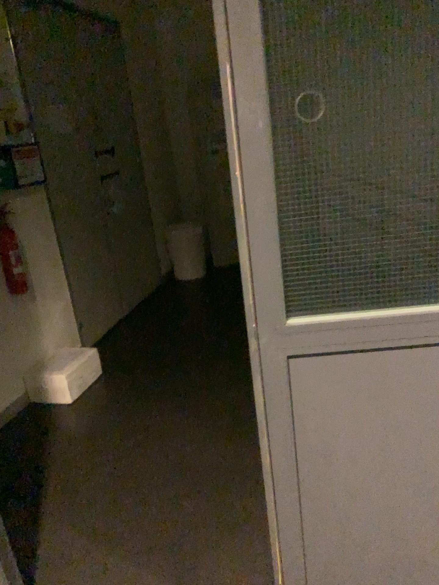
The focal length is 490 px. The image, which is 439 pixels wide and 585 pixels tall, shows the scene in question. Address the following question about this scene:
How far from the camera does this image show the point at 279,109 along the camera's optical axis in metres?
1.04

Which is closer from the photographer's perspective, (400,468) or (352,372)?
(352,372)

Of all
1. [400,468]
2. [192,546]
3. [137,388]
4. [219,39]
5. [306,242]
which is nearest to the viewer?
[219,39]

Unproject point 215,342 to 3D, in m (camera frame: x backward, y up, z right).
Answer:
(-3.57, -0.41, -0.03)

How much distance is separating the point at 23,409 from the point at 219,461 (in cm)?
134

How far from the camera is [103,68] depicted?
4.12 m

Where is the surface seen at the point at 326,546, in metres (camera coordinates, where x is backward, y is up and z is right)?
(-1.37, -0.73, 0.30)

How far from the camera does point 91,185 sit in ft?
12.7

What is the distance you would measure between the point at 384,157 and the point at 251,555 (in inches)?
58.0

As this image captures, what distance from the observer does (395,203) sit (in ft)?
3.57

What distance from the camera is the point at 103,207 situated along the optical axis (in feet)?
13.2

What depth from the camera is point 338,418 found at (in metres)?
1.24

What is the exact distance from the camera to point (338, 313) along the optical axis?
3.83 feet

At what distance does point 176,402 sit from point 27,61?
92.2 inches

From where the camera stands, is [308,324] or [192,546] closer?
[308,324]

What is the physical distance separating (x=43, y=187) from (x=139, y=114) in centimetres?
185

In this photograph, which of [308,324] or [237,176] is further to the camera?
[308,324]

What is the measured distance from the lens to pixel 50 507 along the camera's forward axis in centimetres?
216

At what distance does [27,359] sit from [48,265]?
63 centimetres

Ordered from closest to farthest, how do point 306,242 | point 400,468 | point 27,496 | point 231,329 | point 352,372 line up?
point 306,242 → point 352,372 → point 400,468 → point 27,496 → point 231,329

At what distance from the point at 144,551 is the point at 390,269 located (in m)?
1.45

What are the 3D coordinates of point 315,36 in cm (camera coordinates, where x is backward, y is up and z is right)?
(-98, 50, 19)

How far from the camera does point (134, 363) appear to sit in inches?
134
